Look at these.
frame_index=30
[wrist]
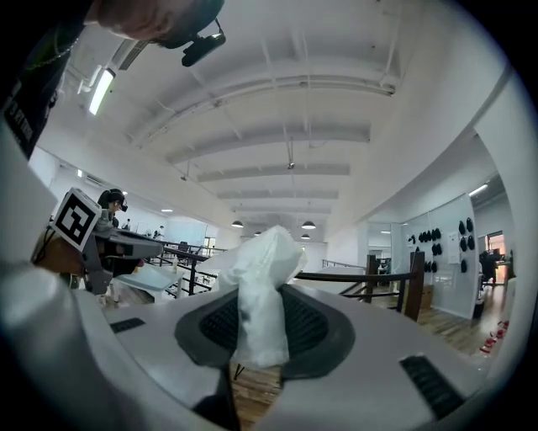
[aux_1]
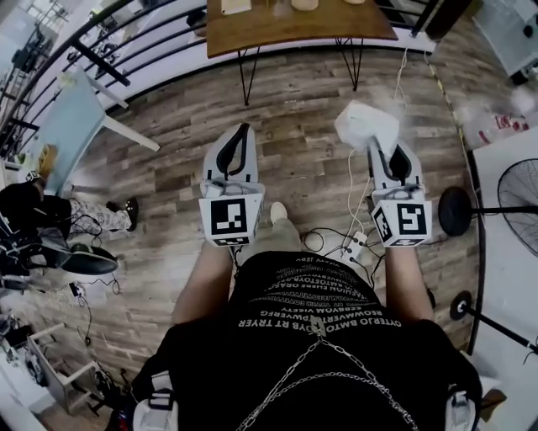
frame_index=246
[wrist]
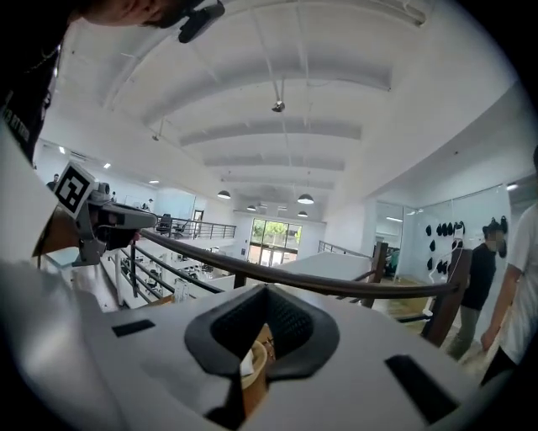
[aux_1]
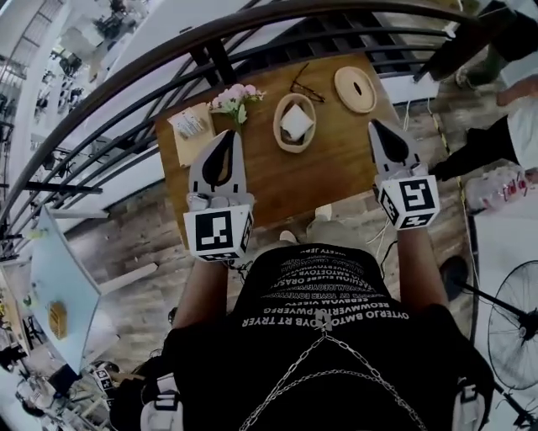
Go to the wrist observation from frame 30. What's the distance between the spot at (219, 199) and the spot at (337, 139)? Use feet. 17.7 feet
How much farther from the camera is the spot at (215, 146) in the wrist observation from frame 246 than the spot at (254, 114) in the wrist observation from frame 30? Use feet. 5.7 feet
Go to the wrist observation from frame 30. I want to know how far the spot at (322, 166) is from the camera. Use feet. 11.4 feet
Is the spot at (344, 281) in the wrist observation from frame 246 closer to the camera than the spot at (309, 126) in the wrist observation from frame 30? yes
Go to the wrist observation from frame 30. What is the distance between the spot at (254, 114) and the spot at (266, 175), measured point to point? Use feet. 6.7 feet
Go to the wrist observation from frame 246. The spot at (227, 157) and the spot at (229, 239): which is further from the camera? the spot at (229, 239)
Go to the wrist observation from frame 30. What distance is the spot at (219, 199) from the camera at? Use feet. 19.5 feet
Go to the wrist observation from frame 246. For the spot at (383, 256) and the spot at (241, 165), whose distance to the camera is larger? the spot at (241, 165)
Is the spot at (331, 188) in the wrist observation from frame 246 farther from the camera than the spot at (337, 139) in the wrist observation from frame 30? yes
